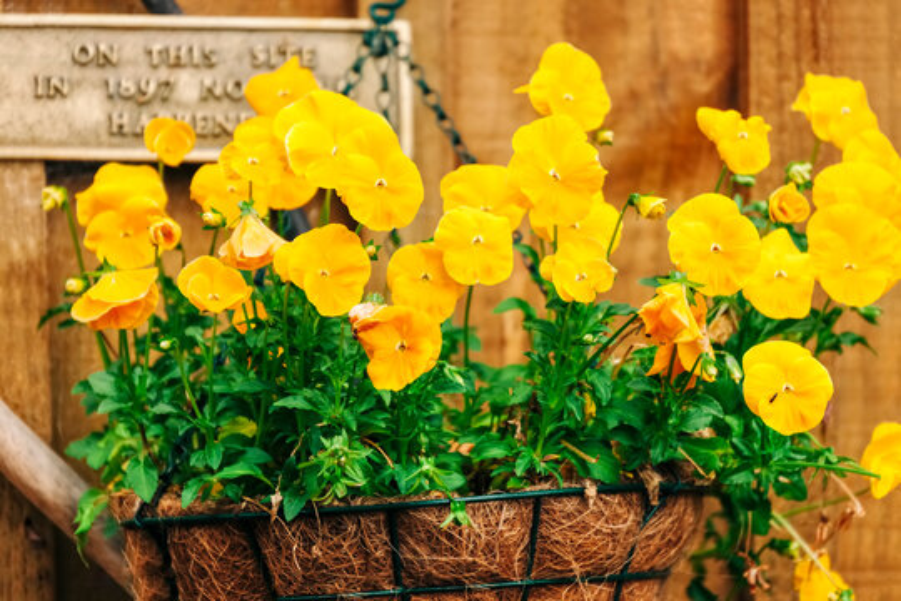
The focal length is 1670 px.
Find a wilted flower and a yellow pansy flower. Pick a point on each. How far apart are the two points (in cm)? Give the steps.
Wilted flower: at (119, 299), depth ≈ 73.0 cm
Yellow pansy flower: at (556, 169), depth ≈ 73.4 cm
Gap across the image ≈ 20.0 cm
Depth gap = 73.4 - 73.0 = 0.4 cm
Distance = sqrt(gap across the image^2 + depth gap^2) = sqrt(20.0^2 + 0.4^2) = 20.0 cm
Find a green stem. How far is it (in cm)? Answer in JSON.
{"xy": [84, 272], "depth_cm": 78.0}
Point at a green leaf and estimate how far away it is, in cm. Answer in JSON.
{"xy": [89, 515], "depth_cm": 83.6}
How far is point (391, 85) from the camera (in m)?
0.96
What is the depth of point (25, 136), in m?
0.94
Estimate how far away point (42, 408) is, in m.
0.95
